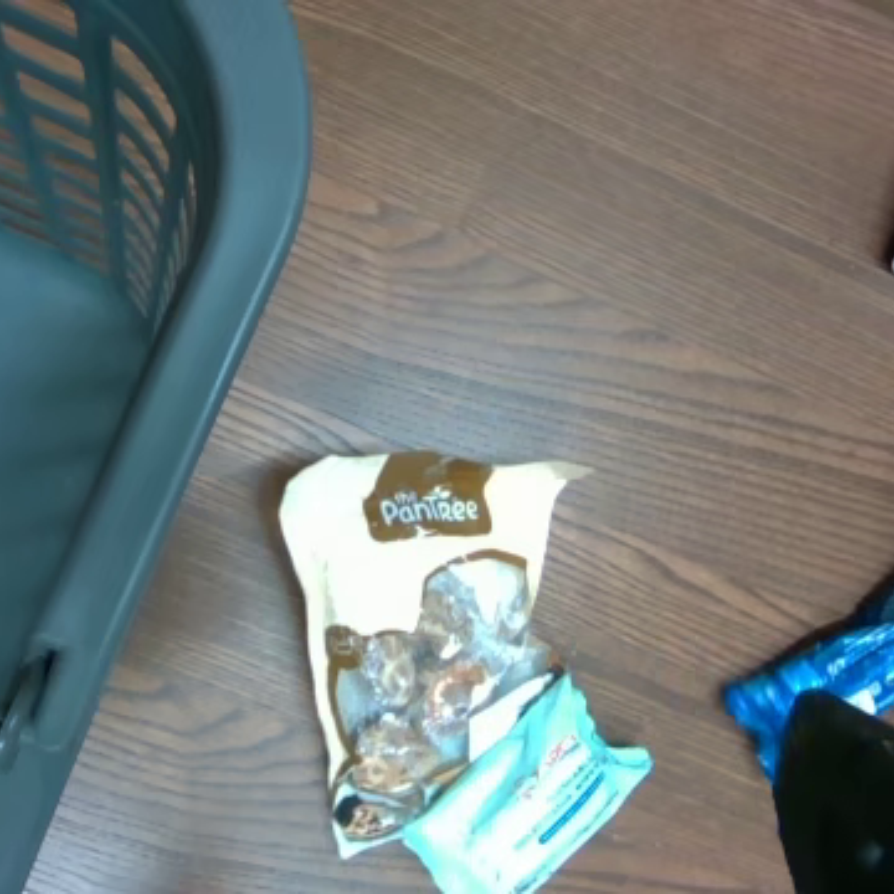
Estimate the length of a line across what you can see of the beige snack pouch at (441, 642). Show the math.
Actual size: about 16.9 cm
Edges: (430, 454), (450, 784)
Size in pixels = sqrt((450 - 430)^2 + (784 - 454)^2) = 331 px
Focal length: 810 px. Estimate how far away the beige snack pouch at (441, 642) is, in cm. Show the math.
Depth = focal length * actual size / size in pixels = 810 * 16.9 / 331 = 41.4 cm
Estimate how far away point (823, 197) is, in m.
0.495
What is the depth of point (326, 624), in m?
0.395
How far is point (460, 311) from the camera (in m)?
0.456
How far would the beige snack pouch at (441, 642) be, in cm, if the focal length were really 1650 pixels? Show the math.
Depth = focal length * actual size / size in pixels = 1650 * 16.9 / 331 = 84.2 cm
